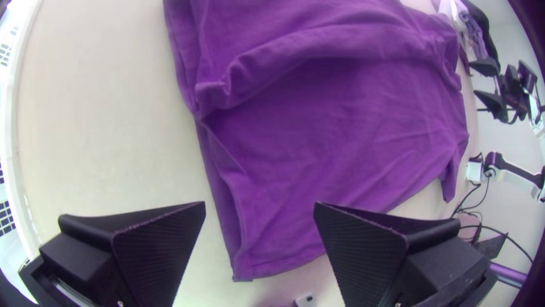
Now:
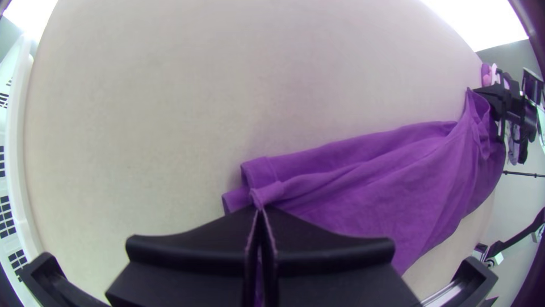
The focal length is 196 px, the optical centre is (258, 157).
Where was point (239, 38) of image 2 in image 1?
out of view
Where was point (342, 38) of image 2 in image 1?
out of view
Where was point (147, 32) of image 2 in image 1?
out of view
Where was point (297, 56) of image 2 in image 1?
out of view
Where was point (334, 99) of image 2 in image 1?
out of view
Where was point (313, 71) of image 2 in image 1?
out of view
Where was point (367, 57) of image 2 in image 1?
out of view
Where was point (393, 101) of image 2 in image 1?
out of view
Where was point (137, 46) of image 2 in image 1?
out of view
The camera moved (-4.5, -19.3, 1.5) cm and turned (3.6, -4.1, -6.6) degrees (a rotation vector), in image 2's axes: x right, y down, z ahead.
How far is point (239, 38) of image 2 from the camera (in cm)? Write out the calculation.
Match in image 1: out of view, so can't triangulate
Depth by eye ≈ 12.6 cm
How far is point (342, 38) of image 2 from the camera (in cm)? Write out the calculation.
Match in image 1: out of view, so can't triangulate
Depth by eye ≈ 14.1 cm
